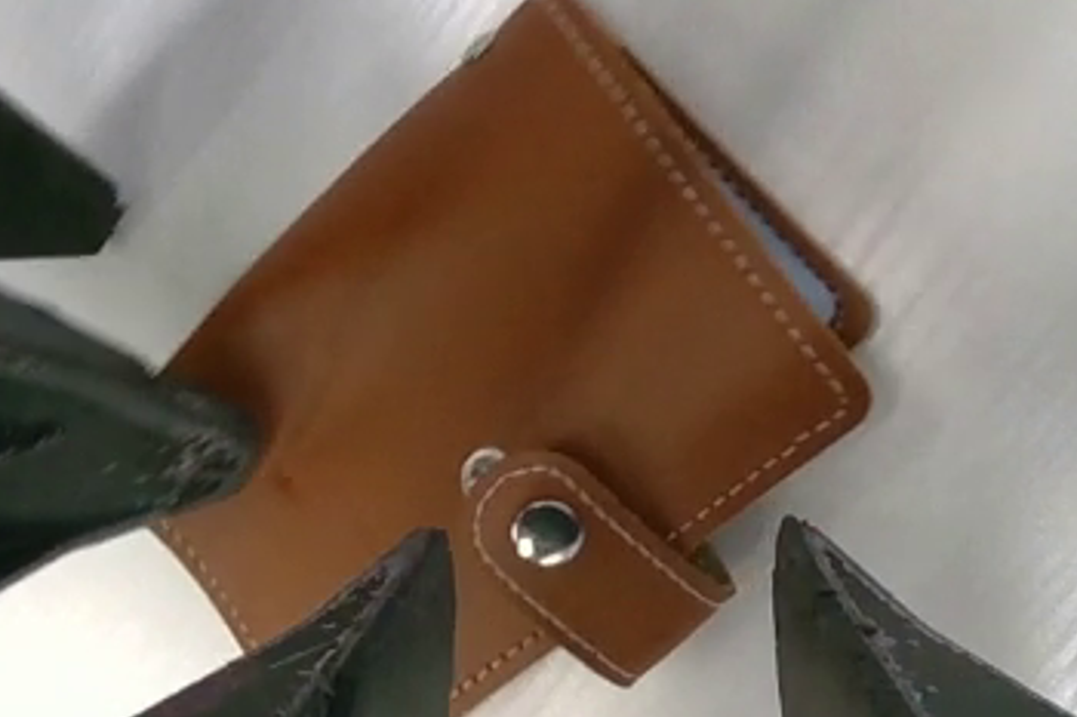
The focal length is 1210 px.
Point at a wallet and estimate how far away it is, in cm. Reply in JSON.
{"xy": [546, 333], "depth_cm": 17.9}
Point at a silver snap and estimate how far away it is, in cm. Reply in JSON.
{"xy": [546, 533], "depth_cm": 17.2}
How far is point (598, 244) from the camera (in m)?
0.18
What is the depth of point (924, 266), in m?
0.18
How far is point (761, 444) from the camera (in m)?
0.17
